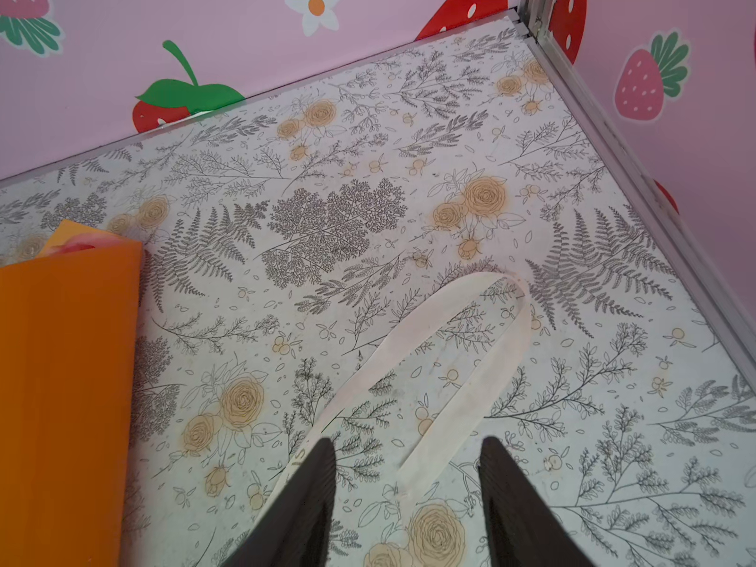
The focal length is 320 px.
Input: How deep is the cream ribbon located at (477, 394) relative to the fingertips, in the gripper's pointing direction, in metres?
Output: 0.12 metres
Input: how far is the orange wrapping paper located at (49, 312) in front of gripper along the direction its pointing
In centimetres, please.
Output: 14 centimetres
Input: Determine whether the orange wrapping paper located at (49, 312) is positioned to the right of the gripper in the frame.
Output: no
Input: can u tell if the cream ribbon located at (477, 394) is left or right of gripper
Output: right
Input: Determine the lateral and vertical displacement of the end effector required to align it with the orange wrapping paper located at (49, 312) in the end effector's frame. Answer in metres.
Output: left: 0.27 metres; down: 0.04 metres
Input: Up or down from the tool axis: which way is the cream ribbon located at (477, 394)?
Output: down
